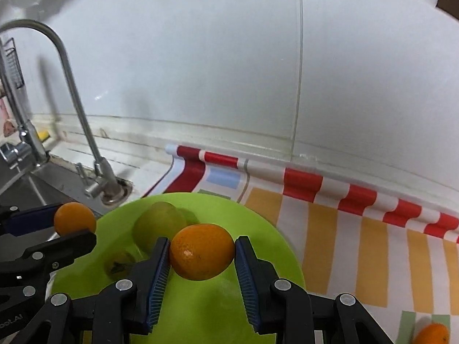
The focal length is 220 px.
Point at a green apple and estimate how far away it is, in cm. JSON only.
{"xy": [159, 223], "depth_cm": 17.9}
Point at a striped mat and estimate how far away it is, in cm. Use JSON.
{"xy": [363, 241], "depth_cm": 18.7}
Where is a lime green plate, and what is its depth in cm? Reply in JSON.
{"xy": [228, 325], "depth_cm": 14.5}
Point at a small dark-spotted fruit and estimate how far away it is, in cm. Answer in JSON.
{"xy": [120, 263], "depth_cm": 17.1}
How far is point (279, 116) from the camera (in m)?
0.22
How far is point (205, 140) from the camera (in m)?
0.28
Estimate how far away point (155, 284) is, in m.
0.08
